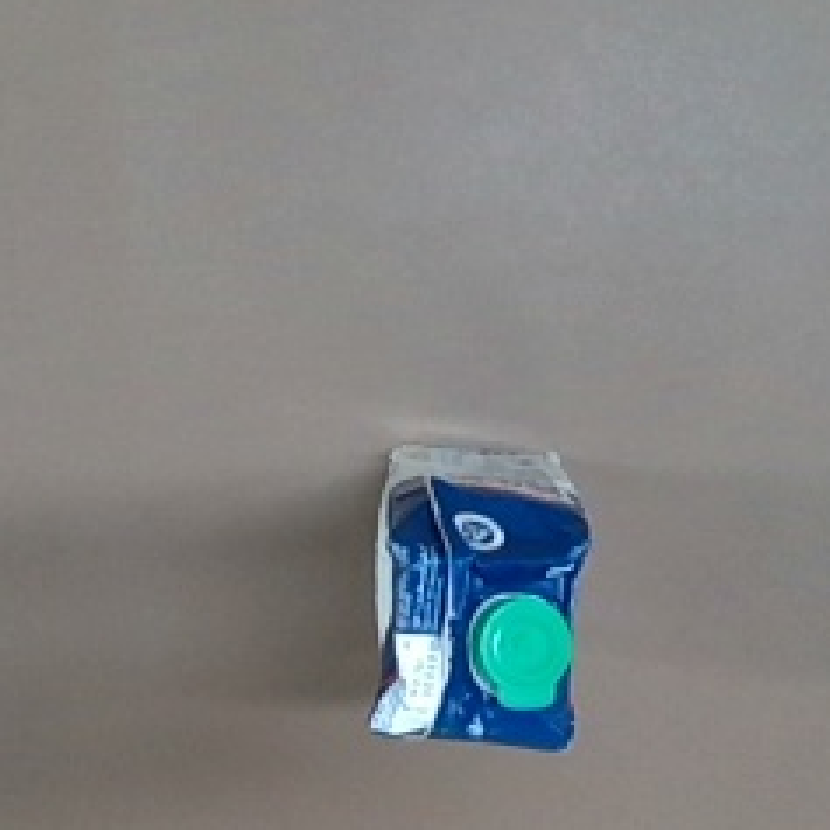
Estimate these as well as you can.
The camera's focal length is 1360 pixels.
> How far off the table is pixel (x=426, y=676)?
about 198 millimetres
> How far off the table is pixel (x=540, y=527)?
about 174 millimetres
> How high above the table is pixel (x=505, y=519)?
about 171 millimetres
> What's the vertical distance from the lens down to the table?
about 612 millimetres
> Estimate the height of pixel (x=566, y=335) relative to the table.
about 0 millimetres
